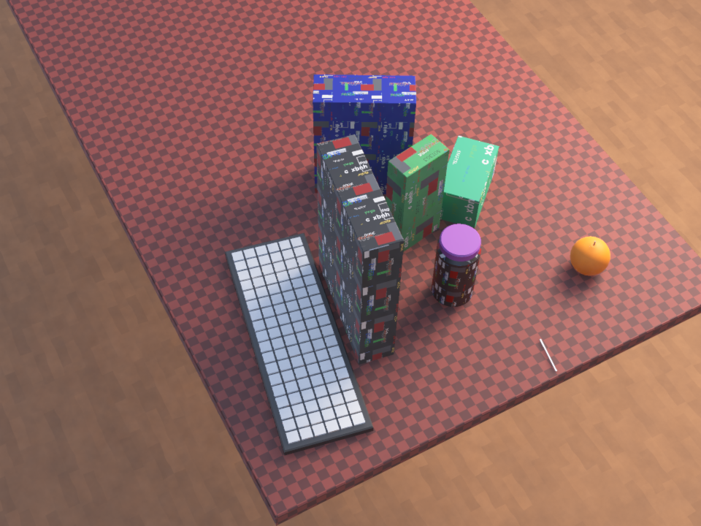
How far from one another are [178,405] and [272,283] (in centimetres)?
85.3

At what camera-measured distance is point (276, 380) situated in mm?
1493

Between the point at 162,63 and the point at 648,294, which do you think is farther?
the point at 162,63

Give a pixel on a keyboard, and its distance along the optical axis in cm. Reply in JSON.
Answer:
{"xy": [297, 345], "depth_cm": 152.7}

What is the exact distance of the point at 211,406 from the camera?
234.6 centimetres

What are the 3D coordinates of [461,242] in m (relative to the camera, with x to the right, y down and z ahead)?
(0.159, -0.029, 1.493)

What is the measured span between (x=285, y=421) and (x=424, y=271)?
0.341 meters

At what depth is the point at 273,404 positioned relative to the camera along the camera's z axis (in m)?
1.474

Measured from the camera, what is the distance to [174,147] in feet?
5.810

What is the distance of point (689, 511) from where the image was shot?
2.215m

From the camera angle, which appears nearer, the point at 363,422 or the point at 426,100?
the point at 363,422

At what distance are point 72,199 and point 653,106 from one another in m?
1.608

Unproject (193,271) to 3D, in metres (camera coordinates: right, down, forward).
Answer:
(-0.246, 0.013, 1.623)

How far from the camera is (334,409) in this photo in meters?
1.470

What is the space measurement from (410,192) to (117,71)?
660 mm

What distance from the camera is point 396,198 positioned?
5.093 ft

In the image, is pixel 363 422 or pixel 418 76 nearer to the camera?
pixel 363 422

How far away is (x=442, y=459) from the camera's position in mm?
2278
